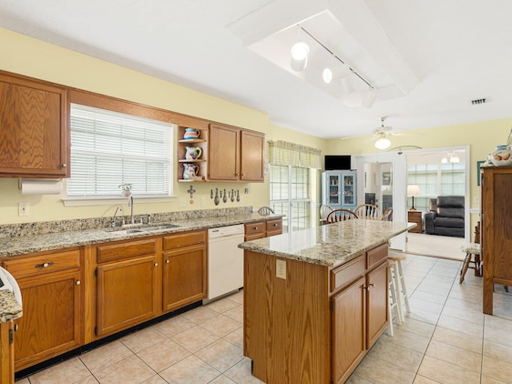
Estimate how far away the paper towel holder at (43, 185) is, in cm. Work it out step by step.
Edge pixels: (19, 186), (63, 186)
True size ≈ 36.3 cm
Size in pixels = 63 − 19 = 44 px
Focal length ≈ 280 px
Distance from the camera = focal length × true size ÷ size in pixels = 280 × 36.3 ÷ 44 = 231.0 cm
